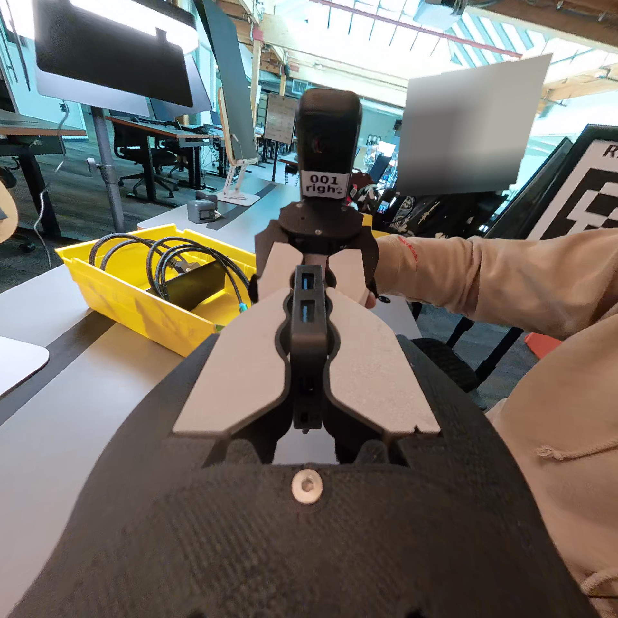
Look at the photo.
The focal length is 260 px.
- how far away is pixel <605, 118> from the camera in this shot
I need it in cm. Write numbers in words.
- four hundred twenty-seven centimetres
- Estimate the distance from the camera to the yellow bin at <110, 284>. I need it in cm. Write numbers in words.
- thirty-six centimetres
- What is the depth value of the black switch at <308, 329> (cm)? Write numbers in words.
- nine centimetres
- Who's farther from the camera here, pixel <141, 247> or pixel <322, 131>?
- pixel <141, 247>
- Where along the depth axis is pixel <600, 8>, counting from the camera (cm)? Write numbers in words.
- three hundred thirty-six centimetres
